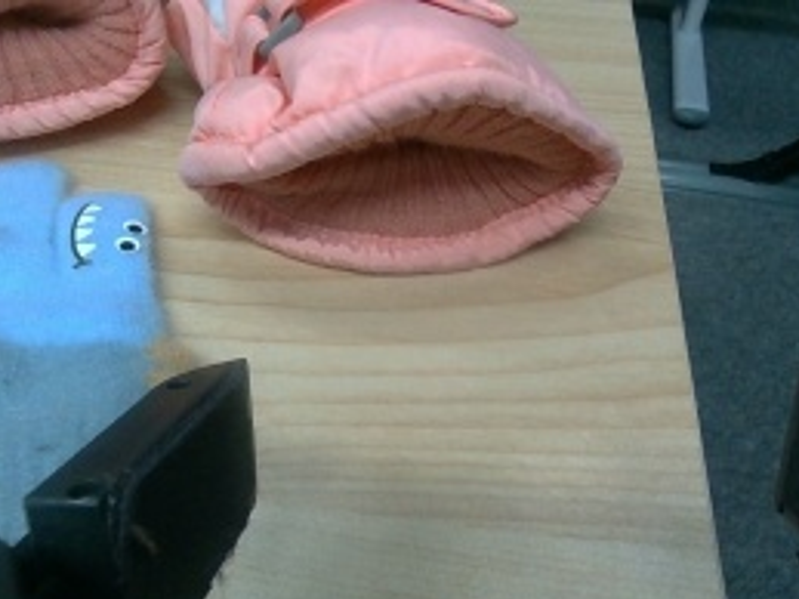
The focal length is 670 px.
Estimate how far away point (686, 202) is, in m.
1.19
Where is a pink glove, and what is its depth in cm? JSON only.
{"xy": [408, 91], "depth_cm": 13.2}
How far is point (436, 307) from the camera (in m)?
0.16
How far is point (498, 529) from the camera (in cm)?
12.4
